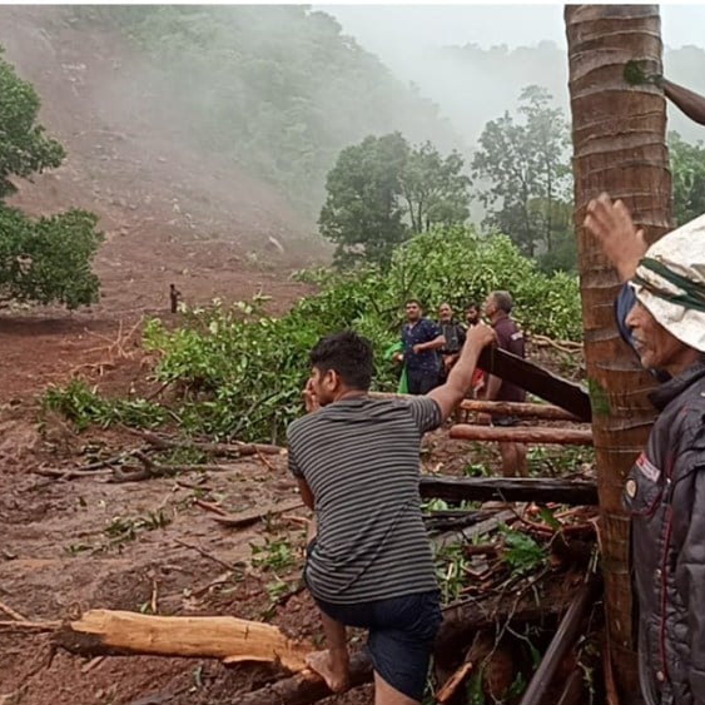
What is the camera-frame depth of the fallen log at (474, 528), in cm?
393.4
